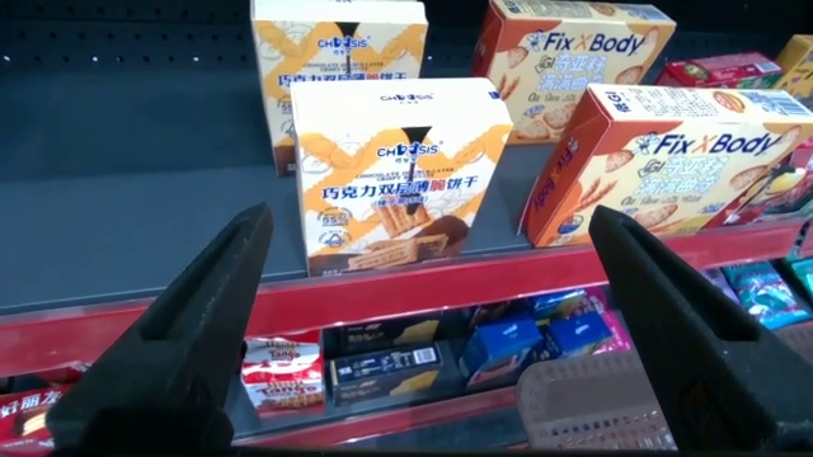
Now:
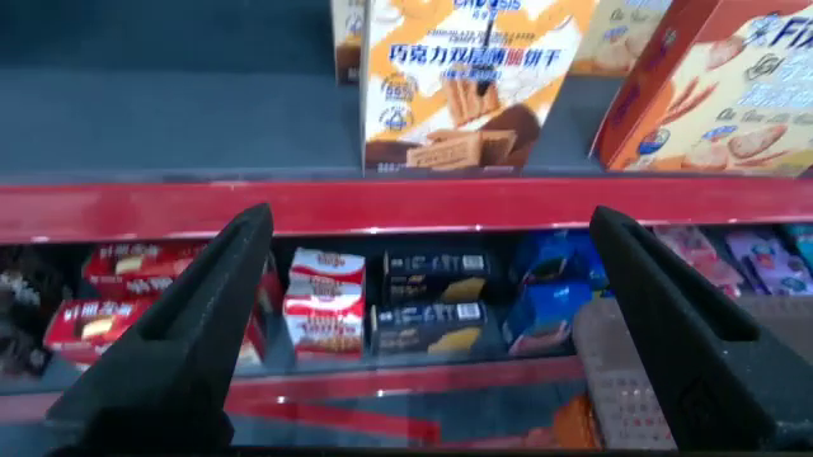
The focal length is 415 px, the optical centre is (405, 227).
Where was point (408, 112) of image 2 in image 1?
[345, 233]
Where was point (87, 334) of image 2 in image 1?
[28, 431]
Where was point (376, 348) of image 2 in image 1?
[338, 399]
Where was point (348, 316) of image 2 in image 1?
[308, 375]
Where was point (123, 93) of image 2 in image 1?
[58, 207]
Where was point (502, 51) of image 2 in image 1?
[425, 182]
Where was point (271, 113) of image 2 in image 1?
[214, 217]
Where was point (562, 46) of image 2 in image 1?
[478, 173]
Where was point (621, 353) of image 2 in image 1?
[558, 414]
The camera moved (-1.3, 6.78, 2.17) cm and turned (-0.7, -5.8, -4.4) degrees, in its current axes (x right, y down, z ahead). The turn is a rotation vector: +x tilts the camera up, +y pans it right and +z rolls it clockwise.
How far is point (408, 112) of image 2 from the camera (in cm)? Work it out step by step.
Same point in image 1: (345, 233)
Lens distortion: small
Corrected for the turn = (345, 233) rotated by (0.7, 5.8, 4.4) degrees = (387, 225)
Disparity in y = 225 - 112 = 113 px
Pixels from centre = 225 - 227 = -2 px
Depth = (focal length * move down - pixels from centre * move ahead) / disparity = (415 * 6.78 - (-2) * 2.17) / 113 = (2813.7 - (-4.34)) / 113 = 2818.04 / 113 = 24.9 cm
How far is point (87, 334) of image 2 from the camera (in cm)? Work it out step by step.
Same point in image 1: (28, 431)
Lens distortion: small
Corrected for the turn = (28, 431) rotated by (0.7, 5.8, 4.4) degrees = (87, 383)
Disparity in y = 383 - 334 = 49 px
Pixels from centre = 383 - 227 = 156 px
Depth = (focal length * move down - pixels from centre * move ahead) / disparity = (415 * 6.78 - 156 * 2.17) / 49 = (2813.7 - 338.52) / 49 = 2475.18 / 49 = 50.5 cm
